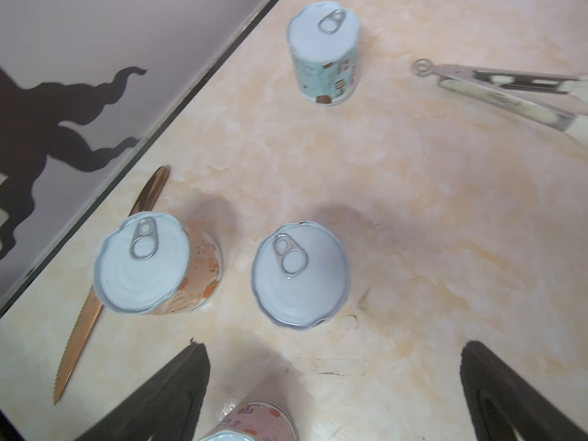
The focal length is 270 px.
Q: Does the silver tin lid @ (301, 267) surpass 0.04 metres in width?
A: Yes
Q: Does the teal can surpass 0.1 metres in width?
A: No
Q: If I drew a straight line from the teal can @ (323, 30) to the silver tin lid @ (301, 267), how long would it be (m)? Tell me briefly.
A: Approximately 0.220 metres.
